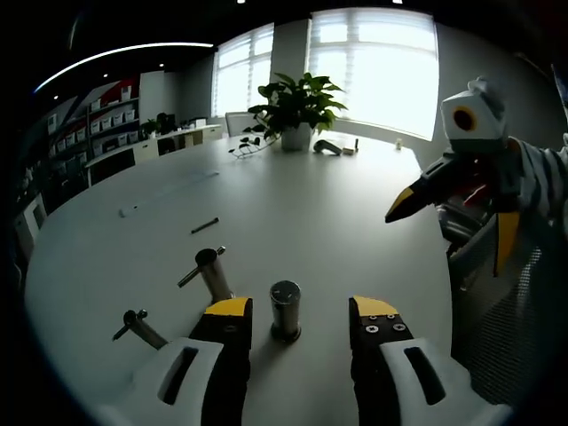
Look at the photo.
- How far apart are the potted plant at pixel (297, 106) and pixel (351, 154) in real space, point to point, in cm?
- About 32 centimetres
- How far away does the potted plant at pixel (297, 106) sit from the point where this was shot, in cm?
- About 66 centimetres
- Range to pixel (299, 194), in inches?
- About 16 inches
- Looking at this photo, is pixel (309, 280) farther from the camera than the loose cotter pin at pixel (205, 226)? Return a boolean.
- False
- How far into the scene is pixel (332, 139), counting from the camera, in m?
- About 1.15 metres
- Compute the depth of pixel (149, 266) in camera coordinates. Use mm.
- About 187 millimetres
